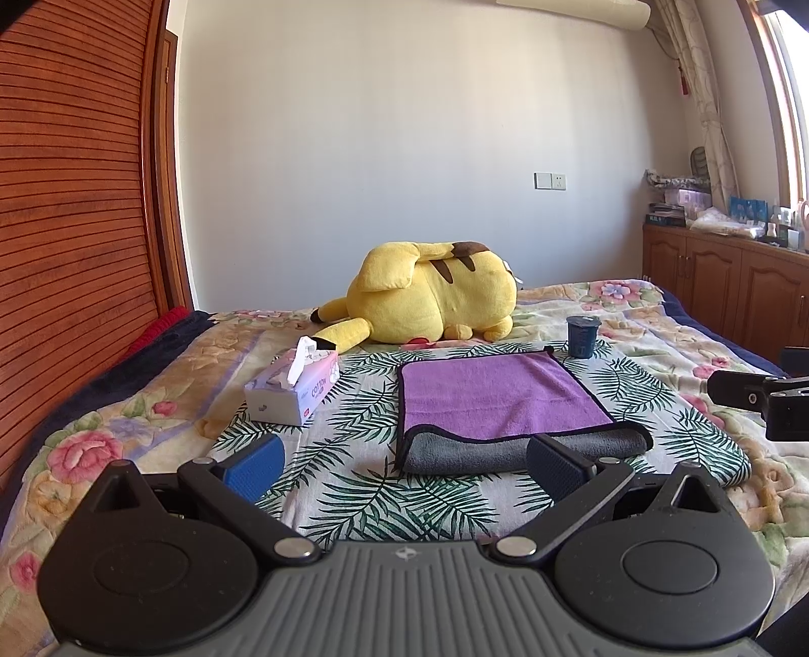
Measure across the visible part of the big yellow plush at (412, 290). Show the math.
Physical span ≈ 21.1 cm
Edge pixels: (409, 243), (416, 337)
Apparent span = √((416 − 409)² + (337 − 243)²) = 94 px
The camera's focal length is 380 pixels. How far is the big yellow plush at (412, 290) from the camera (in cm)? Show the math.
Depth = focal length × physical span / apparent span = 380 × 21.1 / 94 = 85.3 cm
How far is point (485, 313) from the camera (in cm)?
81.5
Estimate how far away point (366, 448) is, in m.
0.42
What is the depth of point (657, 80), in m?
1.39
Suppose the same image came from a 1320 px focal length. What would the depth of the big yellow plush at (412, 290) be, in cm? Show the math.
Depth = focal length × physical span / apparent span = 1320 × 21.1 / 94 = 296.3 cm
